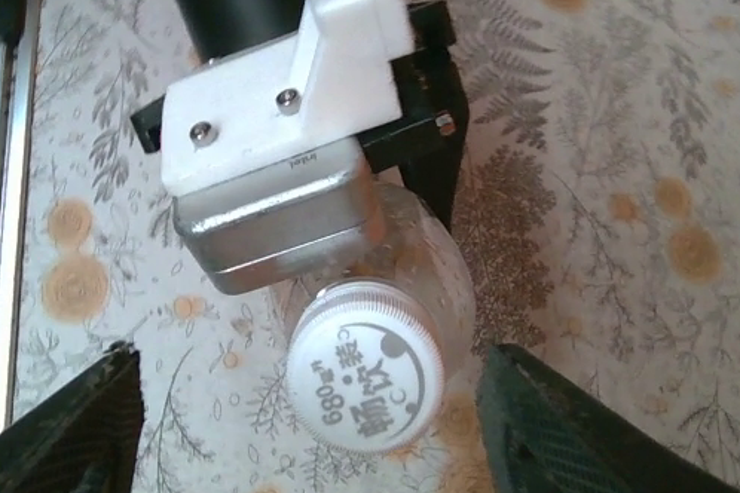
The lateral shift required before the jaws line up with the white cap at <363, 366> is 0.9 centimeters to the right.
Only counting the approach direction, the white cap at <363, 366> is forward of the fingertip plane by 0.7 centimeters.
